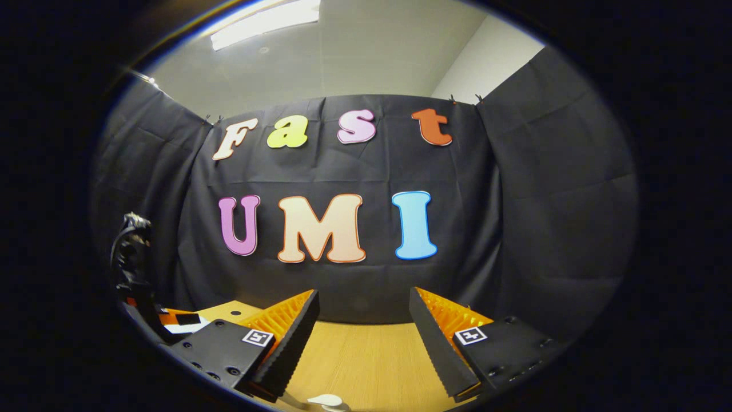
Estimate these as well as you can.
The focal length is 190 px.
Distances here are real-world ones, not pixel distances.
Measure the point at 385,287 to the point at 338,292, straight line. 17.0 centimeters.
Estimate how far from the lens the point at 429,233 is. 60.8 centimeters.
Find the distance between the point at 422,173 and the point at 463,144. 27.1 centimeters.
What is the distance between the camera and the point at 385,287? 58.4 centimeters.
What's the distance from my viewpoint to the point at 338,292? 59.5 centimeters.
What depth would a depth sensor at the camera report for the point at 422,173? 64.4 centimeters.
Say the depth of the point at 299,276. 61.9 centimeters.
